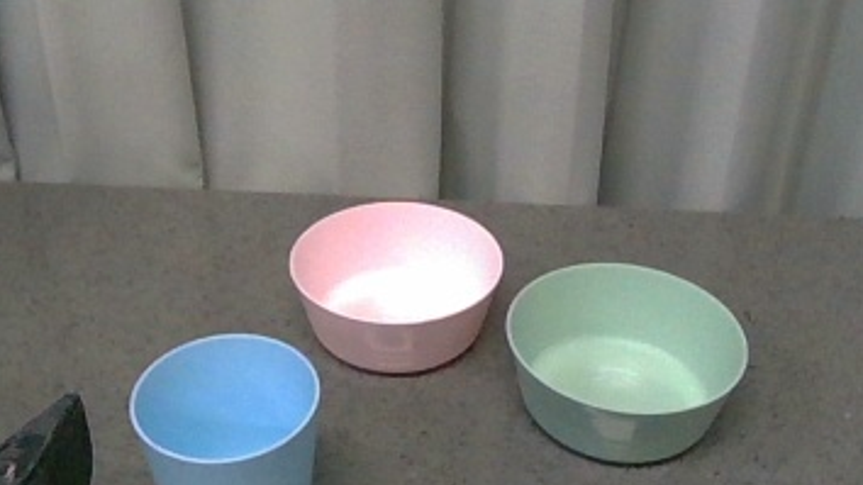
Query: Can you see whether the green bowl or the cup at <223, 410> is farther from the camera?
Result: The green bowl
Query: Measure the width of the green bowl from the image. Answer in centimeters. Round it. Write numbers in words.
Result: Eleven centimetres
